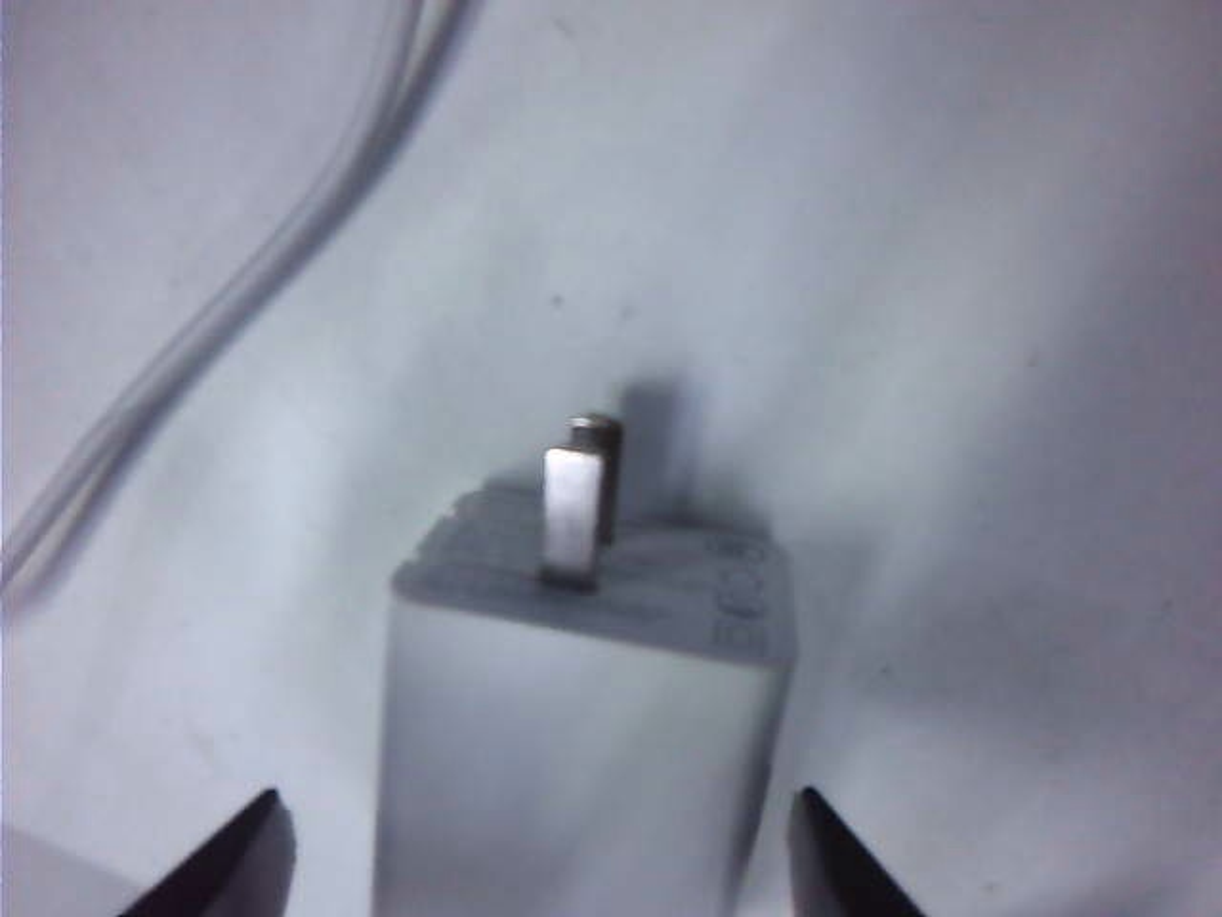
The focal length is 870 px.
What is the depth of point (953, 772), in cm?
12.5
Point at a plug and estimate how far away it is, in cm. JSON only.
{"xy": [587, 667], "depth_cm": 8.5}
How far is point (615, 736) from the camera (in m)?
0.087
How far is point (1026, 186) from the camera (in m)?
0.099
